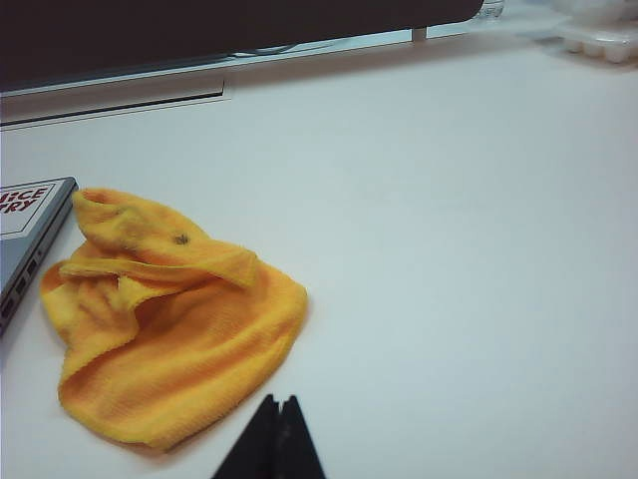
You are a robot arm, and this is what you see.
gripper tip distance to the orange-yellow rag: 19 cm
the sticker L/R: left
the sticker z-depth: 38 cm
